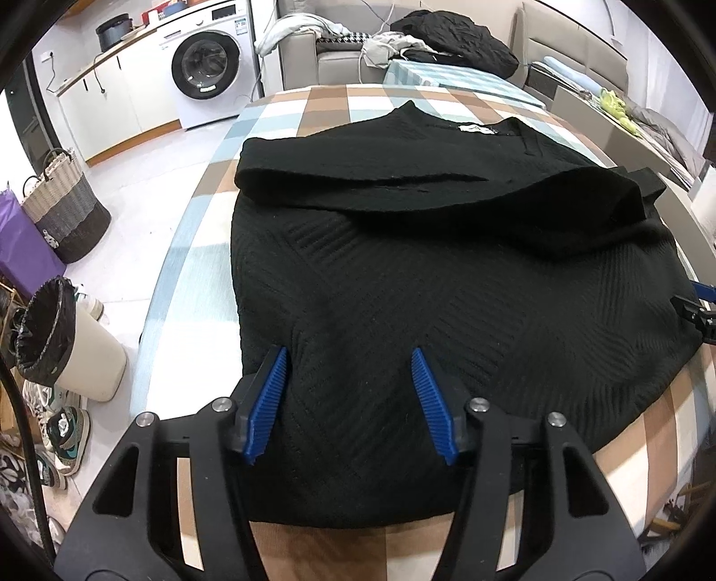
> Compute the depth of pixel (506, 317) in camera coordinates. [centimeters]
About 14.3 cm
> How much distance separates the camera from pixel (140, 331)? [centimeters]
About 73.3 cm
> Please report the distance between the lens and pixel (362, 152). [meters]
About 0.199 m
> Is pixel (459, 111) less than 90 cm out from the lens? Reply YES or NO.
YES
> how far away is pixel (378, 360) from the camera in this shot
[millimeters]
About 128 mm
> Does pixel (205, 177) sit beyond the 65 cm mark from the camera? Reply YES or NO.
NO
